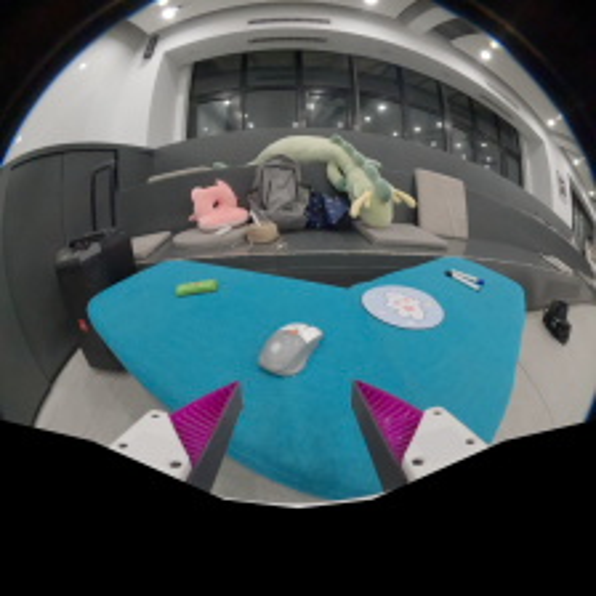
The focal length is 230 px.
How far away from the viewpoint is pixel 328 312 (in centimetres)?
48.8

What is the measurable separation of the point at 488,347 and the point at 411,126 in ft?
11.069

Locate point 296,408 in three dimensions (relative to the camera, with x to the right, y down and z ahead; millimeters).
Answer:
(-2, 142, 273)

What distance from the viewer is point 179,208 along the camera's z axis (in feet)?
4.238

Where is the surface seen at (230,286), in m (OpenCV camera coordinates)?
(-0.185, -0.030, 0.614)

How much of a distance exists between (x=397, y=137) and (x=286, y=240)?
2693mm

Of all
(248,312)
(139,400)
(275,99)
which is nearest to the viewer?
(248,312)

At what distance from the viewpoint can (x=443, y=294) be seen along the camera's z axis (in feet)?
1.840

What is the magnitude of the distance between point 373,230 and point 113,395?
4.953 ft

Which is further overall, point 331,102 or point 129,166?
point 331,102

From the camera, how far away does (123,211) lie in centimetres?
122.0

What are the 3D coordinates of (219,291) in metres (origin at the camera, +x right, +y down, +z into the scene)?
(-0.206, -0.015, 0.585)

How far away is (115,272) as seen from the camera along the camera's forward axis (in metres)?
0.682

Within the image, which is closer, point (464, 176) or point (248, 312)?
point (248, 312)

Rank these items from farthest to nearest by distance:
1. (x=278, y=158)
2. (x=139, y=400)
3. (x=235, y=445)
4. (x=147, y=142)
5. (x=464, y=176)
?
(x=464, y=176), (x=147, y=142), (x=278, y=158), (x=139, y=400), (x=235, y=445)

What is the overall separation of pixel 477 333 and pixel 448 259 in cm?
61.4

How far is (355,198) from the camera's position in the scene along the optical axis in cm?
109.4

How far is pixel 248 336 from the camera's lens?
0.410 meters

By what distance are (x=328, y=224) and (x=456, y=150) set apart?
3.132 metres

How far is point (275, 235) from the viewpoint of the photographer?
107.7 cm

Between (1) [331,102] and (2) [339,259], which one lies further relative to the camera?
(1) [331,102]

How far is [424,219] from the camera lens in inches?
52.82

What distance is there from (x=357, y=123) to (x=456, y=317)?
294.2cm
